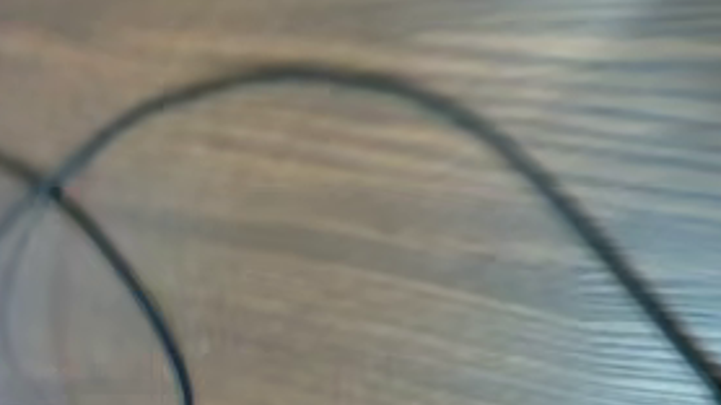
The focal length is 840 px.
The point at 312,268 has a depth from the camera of 32 cm.
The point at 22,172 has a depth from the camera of 39 cm.
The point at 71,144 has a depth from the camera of 37 cm.
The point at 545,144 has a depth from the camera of 25 cm.
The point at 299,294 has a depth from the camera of 33 cm.
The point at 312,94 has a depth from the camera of 29 cm.
